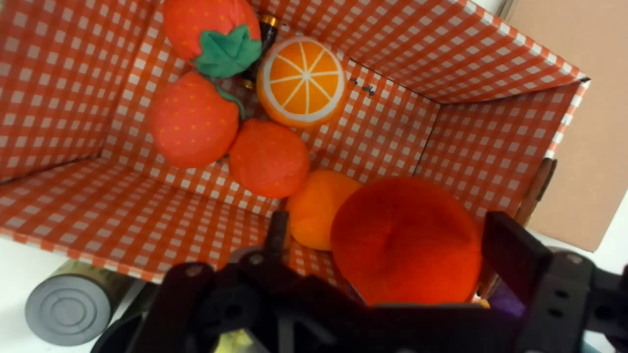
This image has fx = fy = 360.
the orange slice at (301, 80) width, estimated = 5.3 centimetres
the round red-orange soft toy at (193, 116) physical width = 4.7 centimetres
the orange slice at (301, 80) range from camera = 20.7 centimetres
nearest pick (the orange ball at (312, 206), the round red-orange soft toy at (193, 116)) = the round red-orange soft toy
the red-checked rectangular basket at (458, 124) camera range = 25.2 centimetres
